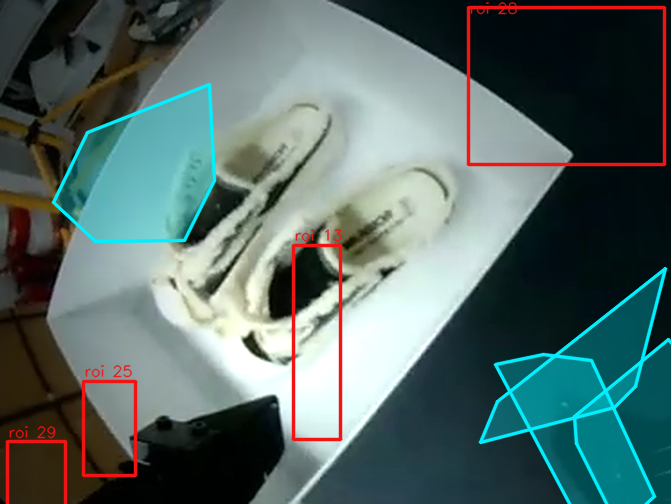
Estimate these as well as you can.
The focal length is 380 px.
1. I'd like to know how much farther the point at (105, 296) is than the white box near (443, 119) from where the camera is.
11.2 cm
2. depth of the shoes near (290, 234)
29.1 cm
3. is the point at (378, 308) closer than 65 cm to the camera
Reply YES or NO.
YES
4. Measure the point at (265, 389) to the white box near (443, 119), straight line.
30.2 cm
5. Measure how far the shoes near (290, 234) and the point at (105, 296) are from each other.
26.4 cm
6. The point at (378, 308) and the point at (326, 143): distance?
16.1 cm
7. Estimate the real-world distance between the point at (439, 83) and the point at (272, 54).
21.3 cm
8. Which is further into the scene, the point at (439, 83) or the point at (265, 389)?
The point at (265, 389)
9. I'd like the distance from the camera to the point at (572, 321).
29.2 cm
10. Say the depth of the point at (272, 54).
35.6 cm
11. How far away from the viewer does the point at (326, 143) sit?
34.9 cm
